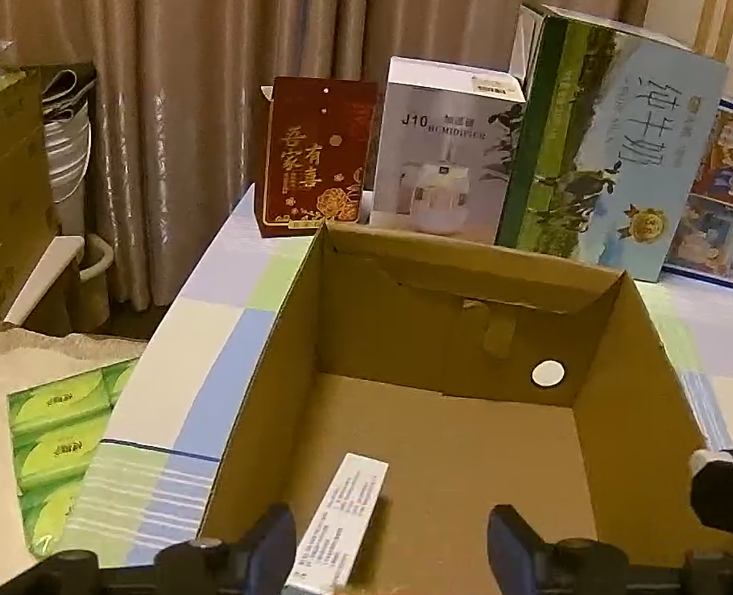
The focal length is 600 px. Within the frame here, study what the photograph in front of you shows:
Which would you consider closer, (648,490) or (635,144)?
(648,490)

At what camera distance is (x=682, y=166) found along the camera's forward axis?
0.574 m

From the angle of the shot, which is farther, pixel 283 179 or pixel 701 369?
pixel 283 179

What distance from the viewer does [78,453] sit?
23.28 inches

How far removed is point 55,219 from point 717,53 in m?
1.473

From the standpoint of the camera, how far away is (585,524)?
14.22 inches

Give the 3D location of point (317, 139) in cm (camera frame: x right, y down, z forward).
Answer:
(-5.0, -16.1, 59.4)

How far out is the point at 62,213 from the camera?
55.04 inches

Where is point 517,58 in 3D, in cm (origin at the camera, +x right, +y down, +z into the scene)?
(16.3, -27.0, 61.7)

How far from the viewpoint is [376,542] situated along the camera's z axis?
0.341m

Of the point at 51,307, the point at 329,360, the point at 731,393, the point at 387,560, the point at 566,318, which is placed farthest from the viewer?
the point at 51,307

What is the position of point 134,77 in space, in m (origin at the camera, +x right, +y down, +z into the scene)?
(-0.619, -0.602, 1.455)

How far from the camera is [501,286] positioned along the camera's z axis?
403 millimetres

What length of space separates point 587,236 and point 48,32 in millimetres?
1573

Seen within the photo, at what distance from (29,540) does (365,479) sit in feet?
1.311

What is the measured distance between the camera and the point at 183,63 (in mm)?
1463

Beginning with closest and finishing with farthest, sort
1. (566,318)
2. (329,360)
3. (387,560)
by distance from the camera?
(387,560), (566,318), (329,360)

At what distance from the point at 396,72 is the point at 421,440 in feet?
1.196

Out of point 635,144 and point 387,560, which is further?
point 635,144

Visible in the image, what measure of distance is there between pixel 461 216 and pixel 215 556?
1.844ft

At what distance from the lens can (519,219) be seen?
0.625m

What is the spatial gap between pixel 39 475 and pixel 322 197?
42.9 centimetres

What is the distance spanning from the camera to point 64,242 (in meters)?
1.301
